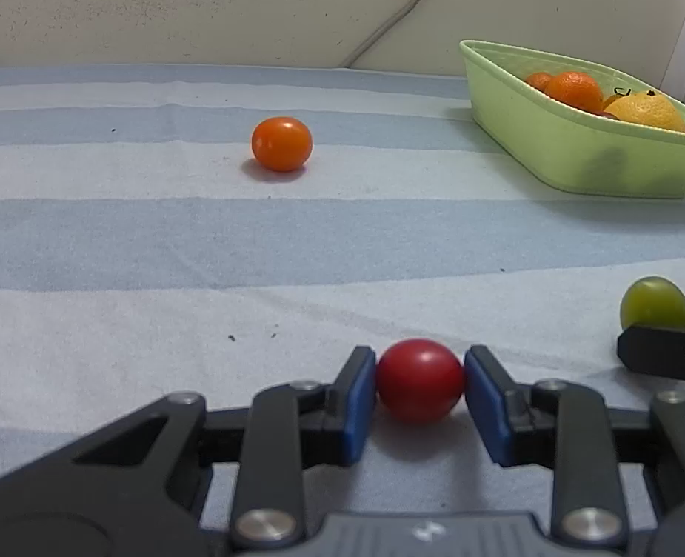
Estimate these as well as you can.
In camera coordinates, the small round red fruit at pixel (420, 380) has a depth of 146 mm.
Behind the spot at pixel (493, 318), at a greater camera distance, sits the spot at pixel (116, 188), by 36 mm.
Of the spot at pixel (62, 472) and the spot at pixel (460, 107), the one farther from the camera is the spot at pixel (460, 107).
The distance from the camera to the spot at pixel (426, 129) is 362 mm.
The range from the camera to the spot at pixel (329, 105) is 376 mm.
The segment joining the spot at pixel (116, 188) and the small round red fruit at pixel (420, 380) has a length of 177 mm.
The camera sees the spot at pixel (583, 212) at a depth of 296 mm.
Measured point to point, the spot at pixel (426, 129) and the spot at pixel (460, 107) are 83 mm apart.
